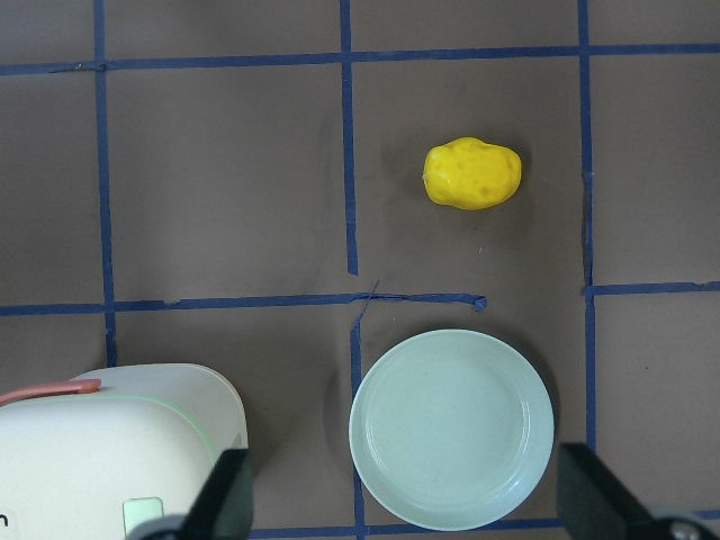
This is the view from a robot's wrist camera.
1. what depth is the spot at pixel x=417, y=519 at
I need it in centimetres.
51.5 centimeters
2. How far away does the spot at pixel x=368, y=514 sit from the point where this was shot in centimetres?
53.6 centimeters
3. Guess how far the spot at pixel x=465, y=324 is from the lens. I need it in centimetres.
52.9 centimeters
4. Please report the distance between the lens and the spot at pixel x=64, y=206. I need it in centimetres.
51.7 centimeters
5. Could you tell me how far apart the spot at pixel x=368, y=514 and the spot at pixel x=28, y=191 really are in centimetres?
47.4 centimeters
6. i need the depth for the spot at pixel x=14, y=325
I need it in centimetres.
52.2 centimeters
